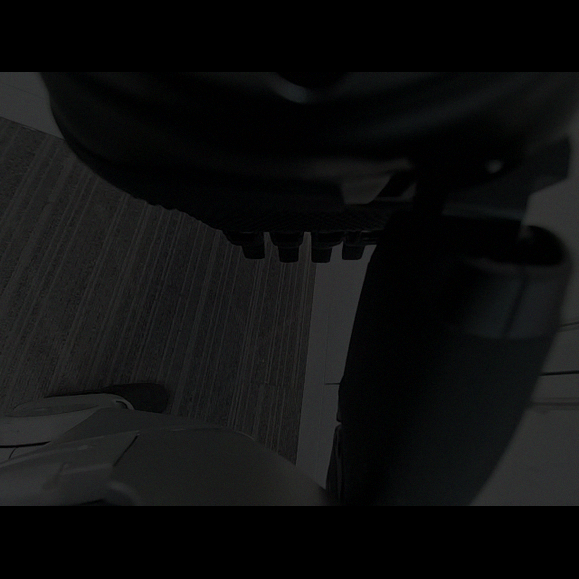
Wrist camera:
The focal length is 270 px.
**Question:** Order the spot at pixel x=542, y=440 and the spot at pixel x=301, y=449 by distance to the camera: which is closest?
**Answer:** The spot at pixel x=542, y=440

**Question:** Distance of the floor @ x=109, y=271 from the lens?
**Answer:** ~54.4 cm

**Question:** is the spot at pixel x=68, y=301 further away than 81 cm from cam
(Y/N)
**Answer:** N

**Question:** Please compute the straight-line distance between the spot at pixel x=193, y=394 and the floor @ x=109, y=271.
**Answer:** ~30.1 cm

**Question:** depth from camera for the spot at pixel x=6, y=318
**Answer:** ~45.7 cm

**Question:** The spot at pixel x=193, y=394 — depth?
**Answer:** ~55.4 cm

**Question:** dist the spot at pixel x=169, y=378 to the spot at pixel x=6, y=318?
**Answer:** ~28.8 cm

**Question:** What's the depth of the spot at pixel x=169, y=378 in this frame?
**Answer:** ~54.3 cm

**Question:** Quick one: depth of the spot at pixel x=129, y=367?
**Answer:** ~51.9 cm

